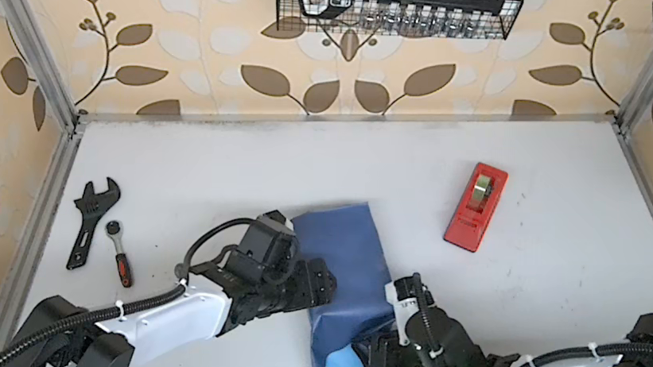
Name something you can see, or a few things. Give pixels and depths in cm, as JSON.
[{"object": "red tape dispenser", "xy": [476, 203], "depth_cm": 102.5}, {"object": "black adjustable wrench", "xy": [94, 202], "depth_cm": 108.3}]
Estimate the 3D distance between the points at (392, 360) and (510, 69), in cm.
66.2
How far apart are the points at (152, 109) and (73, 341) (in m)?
0.816
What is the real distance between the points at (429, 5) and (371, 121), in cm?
39.4
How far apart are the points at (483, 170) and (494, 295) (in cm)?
22.5
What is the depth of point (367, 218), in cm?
100.3
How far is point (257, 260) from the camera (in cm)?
71.8
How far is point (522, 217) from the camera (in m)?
1.072
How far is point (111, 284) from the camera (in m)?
0.995
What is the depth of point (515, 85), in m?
1.194
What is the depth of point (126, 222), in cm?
106.6
